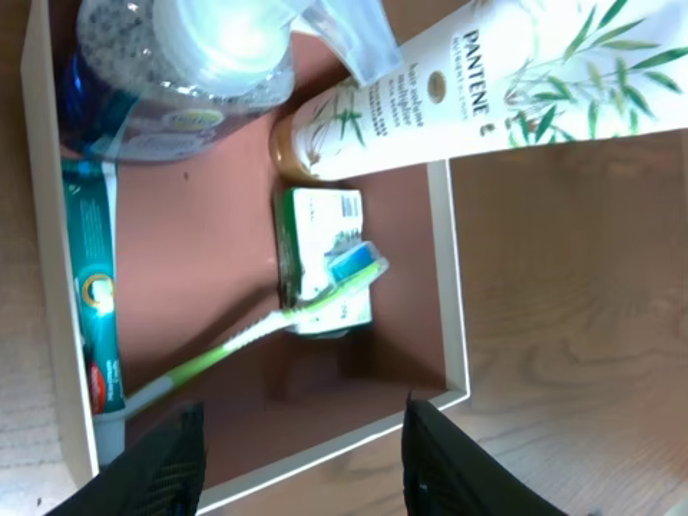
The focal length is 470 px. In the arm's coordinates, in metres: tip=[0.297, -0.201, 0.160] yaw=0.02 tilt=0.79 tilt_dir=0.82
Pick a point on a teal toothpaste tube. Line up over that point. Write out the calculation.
Teal toothpaste tube: at (92, 287)
Spot straight below the gripper: (112, 352)
Gap right in the image: about -0.008 m
Gap up in the image: about 0.028 m
Image right, in the arm's axes = (cos(yaw), sin(yaw)) = (cos(0.02), sin(0.02)) = (1.000, 0.020)
Image up, in the arm's axes = (-sin(yaw), cos(yaw)) = (-0.020, 1.000)
Move = gap right * image right + gap up * image up = -0.008 * (1.000, 0.020) + 0.028 * (-0.020, 1.000) = (-0.009, 0.028) m
New position = tip + move = (0.297, -0.201) + (-0.009, 0.028) = (0.288, -0.173) m
Length of the move = sqrt((-0.009)^2 + 0.028^2) = 0.029 m
Lined up before moving (within 0.02 m)? 0.029 >= 0.02, so no
